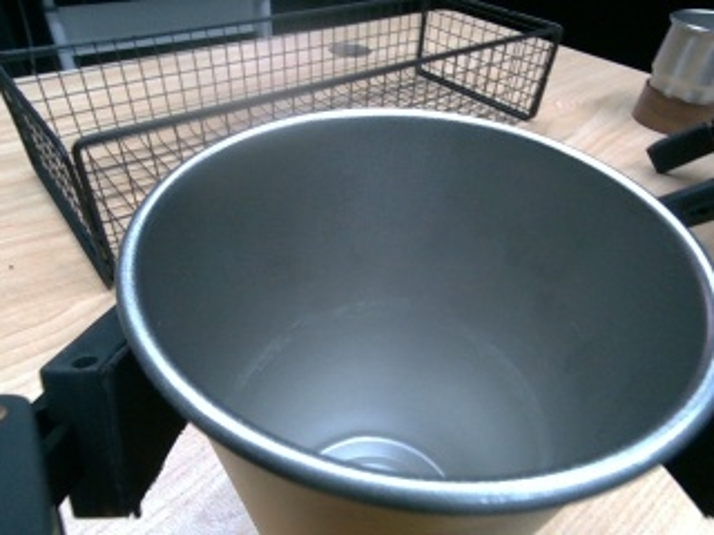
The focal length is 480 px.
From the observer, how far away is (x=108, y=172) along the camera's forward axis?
1.058 ft

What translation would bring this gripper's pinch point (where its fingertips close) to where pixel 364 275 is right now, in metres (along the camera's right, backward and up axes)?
(-0.006, -0.001, 0.005)

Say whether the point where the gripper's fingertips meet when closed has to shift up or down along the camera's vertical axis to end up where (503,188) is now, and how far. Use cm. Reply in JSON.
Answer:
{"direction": "up", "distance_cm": 2.2}

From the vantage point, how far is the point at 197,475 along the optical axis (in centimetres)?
17.7

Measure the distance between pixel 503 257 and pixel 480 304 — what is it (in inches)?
0.52

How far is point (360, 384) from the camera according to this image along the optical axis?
13.6 cm

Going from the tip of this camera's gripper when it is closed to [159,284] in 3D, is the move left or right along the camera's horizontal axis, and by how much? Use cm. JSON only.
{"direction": "left", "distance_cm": 3.6}

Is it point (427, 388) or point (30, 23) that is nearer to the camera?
point (427, 388)

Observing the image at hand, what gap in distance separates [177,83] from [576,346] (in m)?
0.46

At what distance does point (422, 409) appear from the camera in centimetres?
13.5

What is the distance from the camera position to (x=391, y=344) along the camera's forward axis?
127 mm

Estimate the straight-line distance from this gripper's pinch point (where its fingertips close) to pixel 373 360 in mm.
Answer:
26

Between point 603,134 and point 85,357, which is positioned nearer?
point 85,357

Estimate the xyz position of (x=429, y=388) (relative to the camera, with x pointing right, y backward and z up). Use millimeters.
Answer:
(19, -130, -33)

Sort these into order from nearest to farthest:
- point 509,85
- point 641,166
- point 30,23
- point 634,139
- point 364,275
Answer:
point 364,275 → point 641,166 → point 634,139 → point 509,85 → point 30,23

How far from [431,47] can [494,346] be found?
1.808ft

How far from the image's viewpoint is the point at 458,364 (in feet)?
0.39

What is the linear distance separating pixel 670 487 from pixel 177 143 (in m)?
0.36

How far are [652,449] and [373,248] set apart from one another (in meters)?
0.07

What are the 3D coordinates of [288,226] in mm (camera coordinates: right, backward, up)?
(-13, -95, 8)

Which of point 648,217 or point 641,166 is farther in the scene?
point 641,166

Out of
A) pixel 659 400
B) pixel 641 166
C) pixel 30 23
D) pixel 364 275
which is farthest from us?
pixel 30 23

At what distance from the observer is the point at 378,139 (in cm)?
9.2

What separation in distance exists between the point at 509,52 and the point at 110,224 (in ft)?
1.71

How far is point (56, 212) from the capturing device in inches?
11.31

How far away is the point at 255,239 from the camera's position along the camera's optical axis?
91 mm

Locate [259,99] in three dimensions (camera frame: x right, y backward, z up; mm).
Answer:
(-49, -240, 84)
